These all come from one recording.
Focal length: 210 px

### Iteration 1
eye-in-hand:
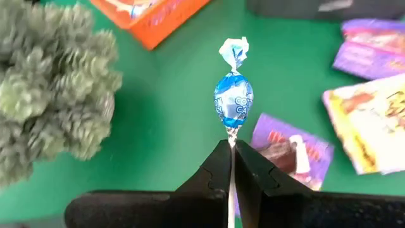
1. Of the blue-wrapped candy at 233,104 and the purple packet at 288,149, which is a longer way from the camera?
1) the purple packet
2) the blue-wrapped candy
1
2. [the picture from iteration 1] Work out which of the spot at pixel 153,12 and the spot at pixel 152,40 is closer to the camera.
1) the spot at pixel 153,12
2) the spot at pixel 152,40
1
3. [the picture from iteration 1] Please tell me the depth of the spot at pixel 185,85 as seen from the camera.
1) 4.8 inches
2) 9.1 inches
2

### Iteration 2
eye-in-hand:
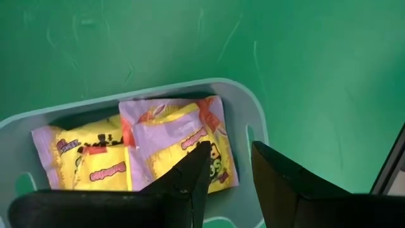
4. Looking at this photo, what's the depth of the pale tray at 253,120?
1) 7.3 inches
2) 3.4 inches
1
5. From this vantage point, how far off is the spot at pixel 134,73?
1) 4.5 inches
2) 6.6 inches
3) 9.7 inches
2
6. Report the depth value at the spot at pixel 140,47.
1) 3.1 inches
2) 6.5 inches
2

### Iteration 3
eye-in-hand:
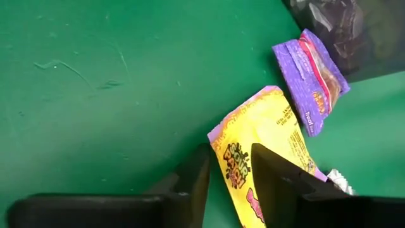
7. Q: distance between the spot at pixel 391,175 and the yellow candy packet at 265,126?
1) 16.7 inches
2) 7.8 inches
2
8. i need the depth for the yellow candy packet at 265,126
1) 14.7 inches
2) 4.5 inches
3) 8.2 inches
2

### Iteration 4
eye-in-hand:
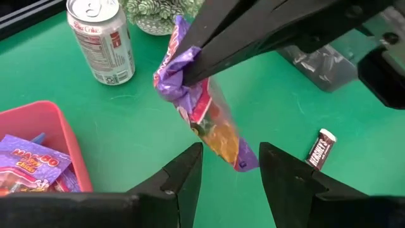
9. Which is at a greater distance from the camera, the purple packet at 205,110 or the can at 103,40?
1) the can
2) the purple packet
1
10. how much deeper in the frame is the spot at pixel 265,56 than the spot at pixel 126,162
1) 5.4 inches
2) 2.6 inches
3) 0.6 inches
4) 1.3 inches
1
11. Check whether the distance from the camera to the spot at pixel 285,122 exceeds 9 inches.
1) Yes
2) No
1
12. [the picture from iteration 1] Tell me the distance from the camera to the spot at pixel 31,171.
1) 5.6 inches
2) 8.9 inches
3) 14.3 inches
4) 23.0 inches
1
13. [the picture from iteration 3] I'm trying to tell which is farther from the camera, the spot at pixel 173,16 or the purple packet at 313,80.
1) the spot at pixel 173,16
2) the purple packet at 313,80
2
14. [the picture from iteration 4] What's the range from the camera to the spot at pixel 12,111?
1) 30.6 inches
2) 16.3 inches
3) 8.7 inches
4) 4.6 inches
3
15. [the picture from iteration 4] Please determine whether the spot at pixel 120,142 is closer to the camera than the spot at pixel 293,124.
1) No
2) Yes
2
